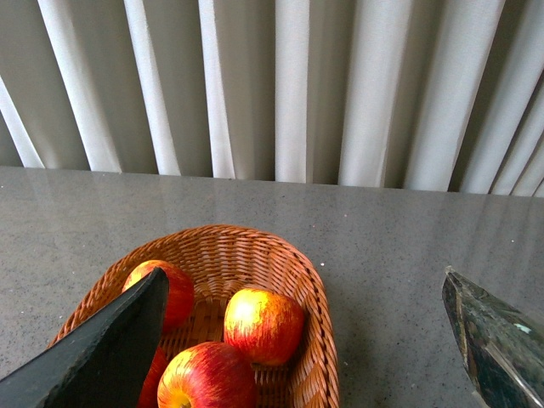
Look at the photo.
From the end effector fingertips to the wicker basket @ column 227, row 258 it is 13.3 inches.
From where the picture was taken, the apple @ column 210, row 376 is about 9.4 inches away.
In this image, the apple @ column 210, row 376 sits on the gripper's left.
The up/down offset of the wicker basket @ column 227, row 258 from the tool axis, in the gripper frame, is 7.9 inches down.
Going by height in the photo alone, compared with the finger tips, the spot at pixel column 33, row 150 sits higher.
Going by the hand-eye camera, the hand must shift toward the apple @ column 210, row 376 down.
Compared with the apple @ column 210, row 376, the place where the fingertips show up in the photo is higher.
